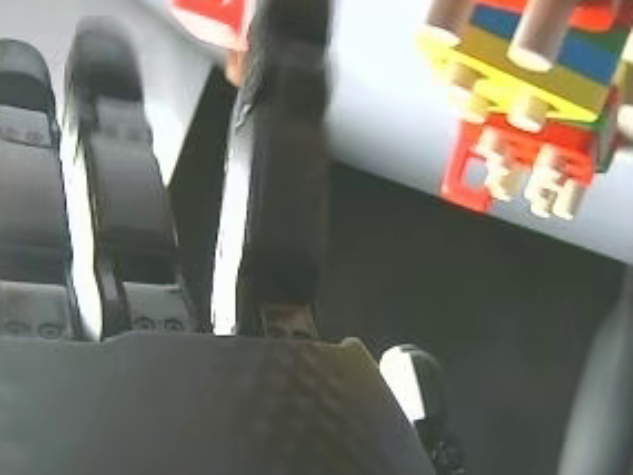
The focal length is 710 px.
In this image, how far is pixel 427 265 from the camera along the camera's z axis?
649 millimetres

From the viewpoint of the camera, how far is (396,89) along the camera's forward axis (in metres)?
0.383

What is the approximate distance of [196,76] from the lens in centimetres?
44.9

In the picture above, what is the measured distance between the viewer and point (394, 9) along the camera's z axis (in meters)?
0.270

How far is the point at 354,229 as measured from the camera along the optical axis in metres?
0.671

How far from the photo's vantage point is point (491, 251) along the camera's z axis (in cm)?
64.8

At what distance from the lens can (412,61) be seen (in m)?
0.325
